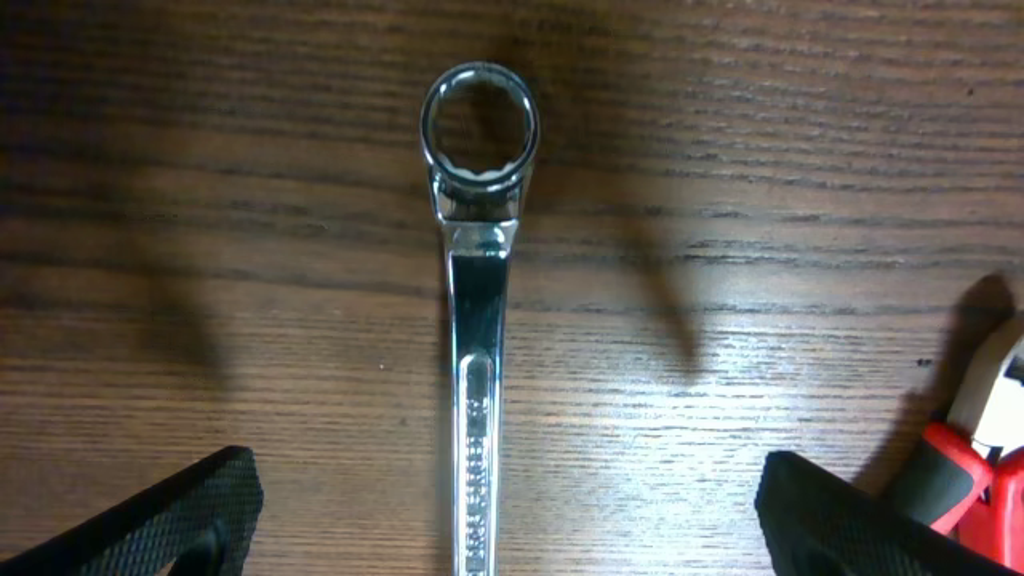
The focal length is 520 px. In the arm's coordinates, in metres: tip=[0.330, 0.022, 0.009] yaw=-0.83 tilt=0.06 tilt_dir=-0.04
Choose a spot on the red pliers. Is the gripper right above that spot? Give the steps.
Red pliers: at (954, 488)
Spot straight below the gripper: (503, 421)
Error right in the image: about 0.098 m
Error up in the image: about -0.013 m
Image right, in the arm's axes = (cos(yaw), sin(yaw)) = (cos(-0.83), sin(-0.83)) = (0.675, -0.738)
Image up, in the arm's axes = (-sin(yaw), cos(yaw)) = (0.738, 0.675)
Move = error right * image right + error up * image up = 0.098 * (0.675, -0.738) + (-0.013) * (0.738, 0.675) = (0.057, -0.081) m
New position = tip + move = (0.330, 0.022) + (0.057, -0.081) = (0.387, -0.059) m
Length of the move = sqrt(0.057^2 + (-0.081)^2) = 0.099 m
Lined up (within 0.02 m)? 0.099 >= 0.02, so no
